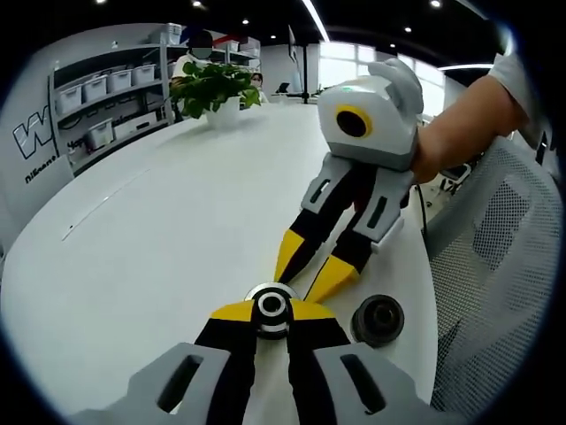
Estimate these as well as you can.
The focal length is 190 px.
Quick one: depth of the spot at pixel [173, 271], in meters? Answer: About 0.16 m.
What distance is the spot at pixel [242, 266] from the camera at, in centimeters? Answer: It's roughly 17 cm from the lens.
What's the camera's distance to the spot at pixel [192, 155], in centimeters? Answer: Looks like 43 cm.
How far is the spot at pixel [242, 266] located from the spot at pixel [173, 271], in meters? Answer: Around 0.07 m.
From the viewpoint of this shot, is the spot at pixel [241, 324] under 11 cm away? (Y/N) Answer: Y
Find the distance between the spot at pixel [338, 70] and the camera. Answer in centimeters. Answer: About 374 cm from the camera.
